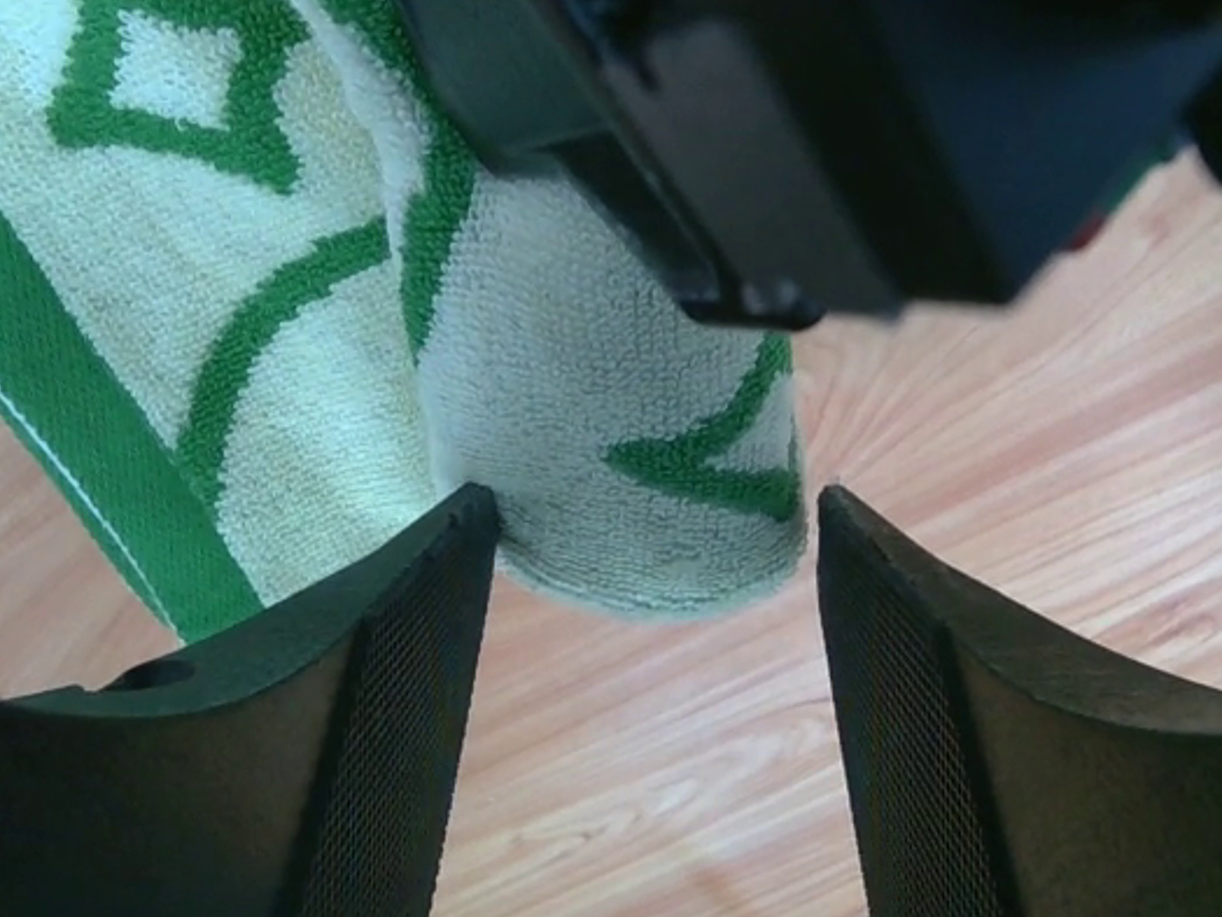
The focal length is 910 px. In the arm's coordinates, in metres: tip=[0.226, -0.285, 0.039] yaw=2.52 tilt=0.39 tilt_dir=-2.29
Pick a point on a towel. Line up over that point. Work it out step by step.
Towel: pixel (206, 239)
Going straight down, the gripper lands at: (652, 509)
Error right in the picture ≈ -0.068 m
Error up in the picture ≈ 0.042 m
Picture right, in the arm's axes = (cos(yaw), sin(yaw)) = (cos(2.52), sin(2.52)) = (-0.813, 0.582)
Picture up, in the arm's axes = (-sin(yaw), cos(yaw)) = (-0.582, -0.813)
Move = error right × picture right + error up × picture up = -0.068 × (-0.813, 0.582) + 0.042 × (-0.582, -0.813) = (0.031, -0.074) m
Goal = tip + move = (0.226, -0.285) + (0.031, -0.074) = (0.257, -0.359) m
Distance to move = √(0.031² + (-0.074)²) = 0.080 m
Lined up before the move (within 0.02 m)? 0.080 ≥ 0.02, so no
